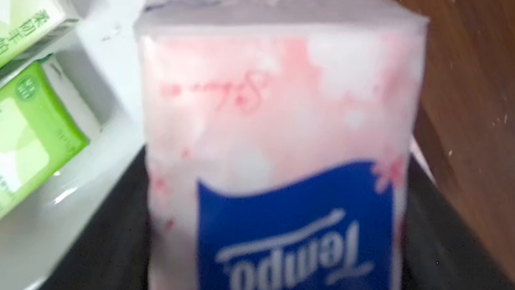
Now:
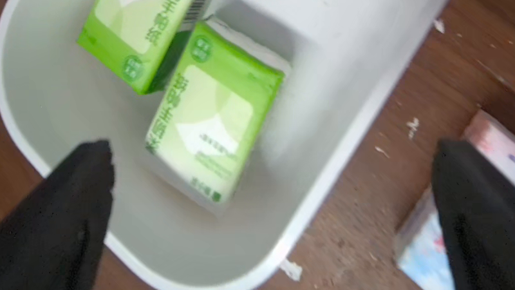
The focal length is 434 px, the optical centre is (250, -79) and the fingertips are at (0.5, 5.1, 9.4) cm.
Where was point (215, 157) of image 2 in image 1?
out of view
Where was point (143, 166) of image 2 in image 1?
out of view
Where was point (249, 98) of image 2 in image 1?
[50, 150]
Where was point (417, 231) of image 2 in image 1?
out of view
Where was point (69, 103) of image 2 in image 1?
out of view
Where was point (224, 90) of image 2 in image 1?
[30, 134]
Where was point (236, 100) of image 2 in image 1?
[37, 147]
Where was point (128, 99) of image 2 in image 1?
out of view
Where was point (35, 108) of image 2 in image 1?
out of view
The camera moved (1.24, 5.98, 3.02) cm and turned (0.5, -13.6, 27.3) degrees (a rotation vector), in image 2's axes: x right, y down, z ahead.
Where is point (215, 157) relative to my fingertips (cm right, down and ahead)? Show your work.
Same point in image 1: out of view, so can't triangulate
Estimated depth ≈ 21.5 cm
Right of the camera ≈ -1.8 cm
Down from the camera ≈ 10.9 cm
Offset = (right, down, depth) − fingertips = (-1.8, 10.9, 21.5) − (0.5, 5.1, 9.4) = (-2.3, 5.8, 12.1) cm
Would closing now pinch that exact spot? no
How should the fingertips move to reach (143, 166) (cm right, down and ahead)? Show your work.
Same point in image 1: out of view, so can't triangulate
Estimated depth ≈ 22.3 cm
Right of the camera ≈ -5.5 cm
Down from the camera ≈ 11.8 cm
Offset = (right, down, depth) − fingertips = (-5.5, 11.8, 22.3) − (0.5, 5.1, 9.4) = (-6.0, 6.7, 12.9) cm
Would closing now pinch that exact spot? no
